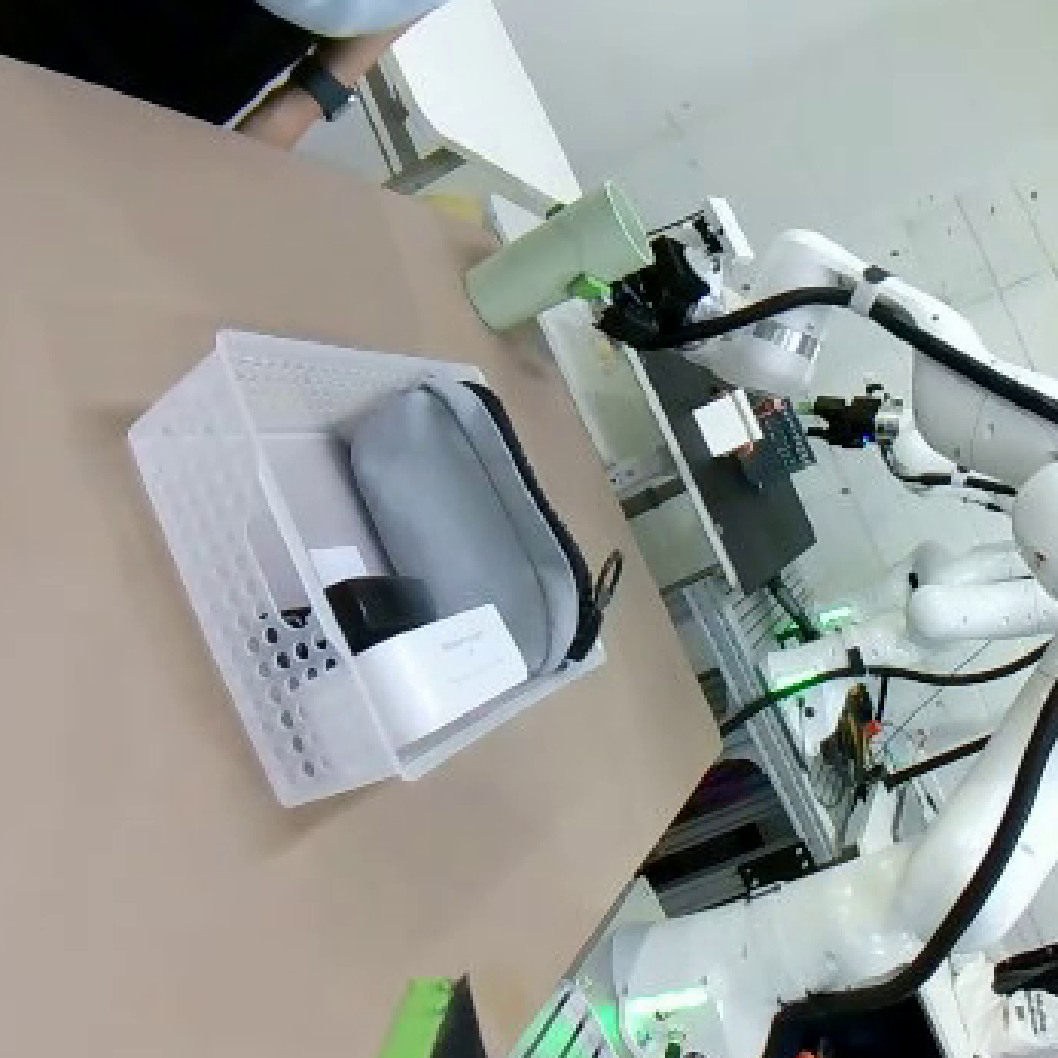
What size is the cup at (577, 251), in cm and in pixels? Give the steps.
Actual size ≈ 16.8 cm
Endpoints: (480, 310), (637, 216)
Size in pixels = √((637 − 480)² + (310 − 216)²) = 183 px
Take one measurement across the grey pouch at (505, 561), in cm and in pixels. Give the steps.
Actual size ≈ 19.6 cm
Endpoints: (382, 404), (581, 658)
Size in pixels = √((581 − 382)² + (658 − 404)²) = 323 px
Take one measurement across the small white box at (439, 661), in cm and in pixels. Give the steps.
Actual size ≈ 4.8 cm
Endpoints: (421, 625), (466, 715)
Size in pixels = √((466 − 421)² + (715 − 625)²) = 101 px
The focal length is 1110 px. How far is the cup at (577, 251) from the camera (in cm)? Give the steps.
Depth = focal length × actual size / size in pixels = 1110 × 16.8 / 183 = 101.9 cm
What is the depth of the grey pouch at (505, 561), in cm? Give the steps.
Depth = focal length × actual size / size in pixels = 1110 × 19.6 / 323 = 67.4 cm
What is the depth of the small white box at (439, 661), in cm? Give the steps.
Depth = focal length × actual size / size in pixels = 1110 × 4.8 / 101 = 52.8 cm
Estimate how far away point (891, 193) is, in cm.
322.5
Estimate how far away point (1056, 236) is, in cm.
313.8
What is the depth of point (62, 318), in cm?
44.3
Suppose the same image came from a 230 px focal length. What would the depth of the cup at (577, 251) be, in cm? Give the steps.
Depth = focal length × actual size / size in pixels = 230 × 16.8 / 183 = 21.1 cm
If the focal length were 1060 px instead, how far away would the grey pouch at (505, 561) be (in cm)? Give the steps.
Depth = focal length × actual size / size in pixels = 1060 × 19.6 / 323 = 64.3 cm
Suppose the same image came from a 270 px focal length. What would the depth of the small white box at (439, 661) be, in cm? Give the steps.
Depth = focal length × actual size / size in pixels = 270 × 4.8 / 101 = 12.8 cm
